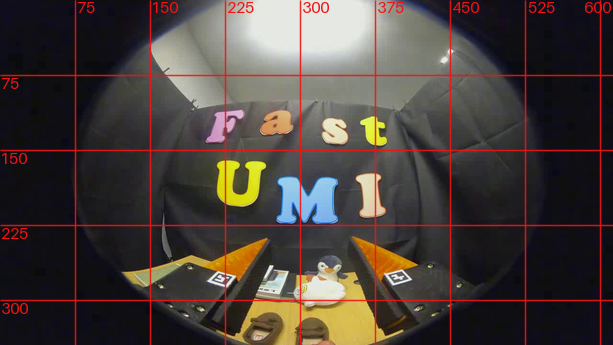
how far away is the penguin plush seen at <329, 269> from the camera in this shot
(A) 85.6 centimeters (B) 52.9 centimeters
(B) 52.9 centimeters

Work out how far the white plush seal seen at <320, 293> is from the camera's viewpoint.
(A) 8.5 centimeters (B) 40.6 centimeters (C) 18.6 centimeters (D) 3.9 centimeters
(B) 40.6 centimeters

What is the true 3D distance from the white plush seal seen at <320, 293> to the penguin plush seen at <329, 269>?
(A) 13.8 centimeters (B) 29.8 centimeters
(A) 13.8 centimeters

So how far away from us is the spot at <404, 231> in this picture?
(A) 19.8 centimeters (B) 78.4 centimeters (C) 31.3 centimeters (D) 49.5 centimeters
(B) 78.4 centimeters

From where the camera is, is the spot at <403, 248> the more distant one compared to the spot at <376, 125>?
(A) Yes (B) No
(B) No

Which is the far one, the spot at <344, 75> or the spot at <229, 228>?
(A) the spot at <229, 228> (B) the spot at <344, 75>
(B) the spot at <344, 75>

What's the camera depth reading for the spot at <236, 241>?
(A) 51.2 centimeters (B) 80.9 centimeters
(B) 80.9 centimeters

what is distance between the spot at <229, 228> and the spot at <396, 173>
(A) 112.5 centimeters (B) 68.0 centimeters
(A) 112.5 centimeters

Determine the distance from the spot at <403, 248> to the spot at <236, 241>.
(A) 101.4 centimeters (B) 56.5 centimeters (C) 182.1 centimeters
(A) 101.4 centimeters

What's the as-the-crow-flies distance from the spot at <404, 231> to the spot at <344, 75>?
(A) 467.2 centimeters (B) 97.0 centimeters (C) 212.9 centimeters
(C) 212.9 centimeters

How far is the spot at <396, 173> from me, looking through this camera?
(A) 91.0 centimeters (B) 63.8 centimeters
(A) 91.0 centimeters

